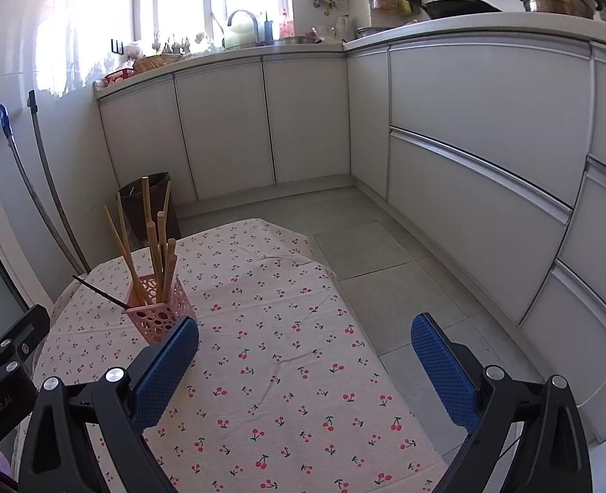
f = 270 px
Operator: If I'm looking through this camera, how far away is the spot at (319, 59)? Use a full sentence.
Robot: From where the picture was taken, the spot at (319, 59) is about 101.5cm away.
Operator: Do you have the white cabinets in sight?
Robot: Yep.
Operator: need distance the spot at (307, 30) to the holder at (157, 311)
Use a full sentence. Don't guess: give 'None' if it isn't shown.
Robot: The vector from the spot at (307, 30) to the holder at (157, 311) has a length of 180.4cm.
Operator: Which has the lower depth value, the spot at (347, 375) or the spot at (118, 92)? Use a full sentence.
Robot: Looking at the spot at (347, 375) and the spot at (118, 92), the camera sits closer to the spot at (347, 375).
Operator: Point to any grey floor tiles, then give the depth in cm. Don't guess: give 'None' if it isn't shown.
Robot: (379, 261), 89.8cm
